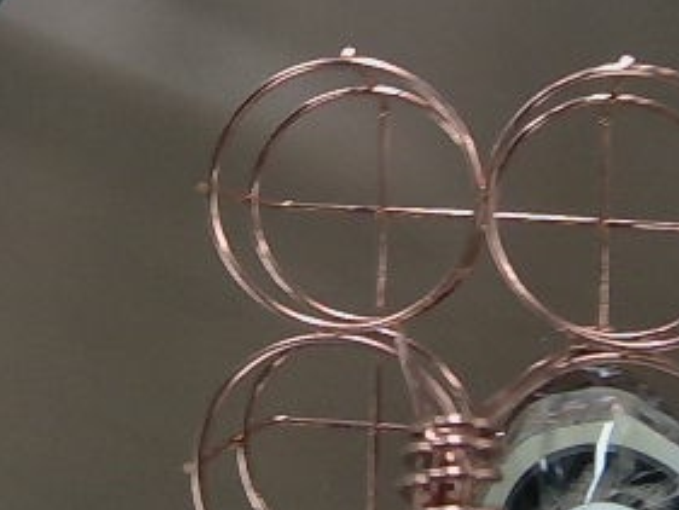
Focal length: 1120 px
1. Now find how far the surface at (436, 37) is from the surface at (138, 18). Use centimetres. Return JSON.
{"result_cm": 16.7}
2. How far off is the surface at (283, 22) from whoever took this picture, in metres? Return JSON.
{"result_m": 0.599}
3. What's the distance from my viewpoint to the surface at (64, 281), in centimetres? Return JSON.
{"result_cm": 60.5}
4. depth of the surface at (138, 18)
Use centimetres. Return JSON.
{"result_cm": 61.6}
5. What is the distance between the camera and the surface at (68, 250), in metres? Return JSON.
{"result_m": 0.607}
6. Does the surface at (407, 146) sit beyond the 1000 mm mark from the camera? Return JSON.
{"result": false}
